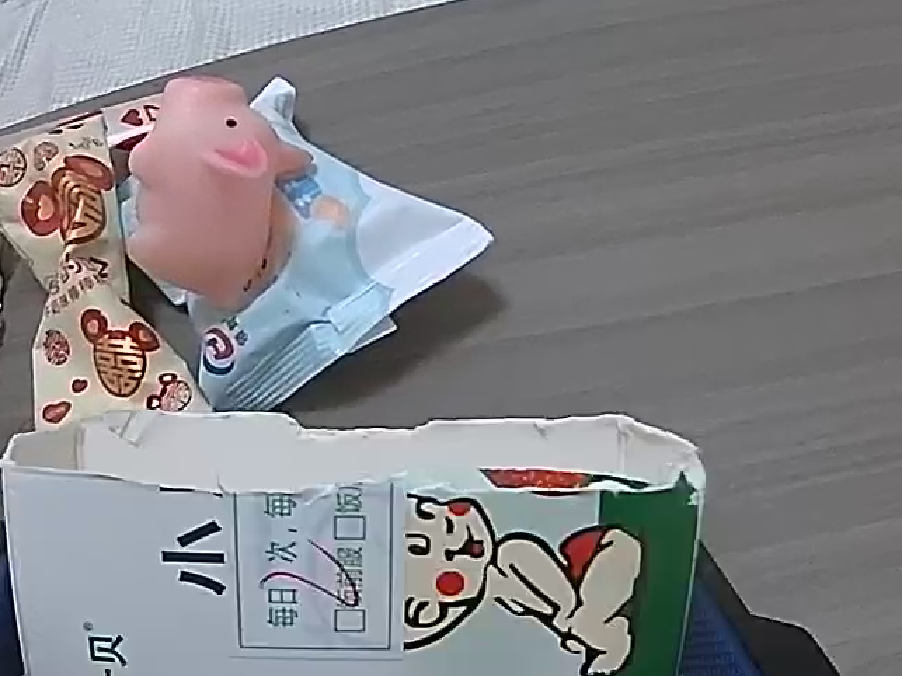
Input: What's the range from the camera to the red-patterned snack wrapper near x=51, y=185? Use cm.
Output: 23 centimeters
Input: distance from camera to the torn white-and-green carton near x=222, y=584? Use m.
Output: 0.09 meters
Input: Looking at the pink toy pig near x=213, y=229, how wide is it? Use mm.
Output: 40 millimeters
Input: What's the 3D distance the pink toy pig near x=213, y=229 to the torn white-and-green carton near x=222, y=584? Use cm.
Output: 10 centimeters
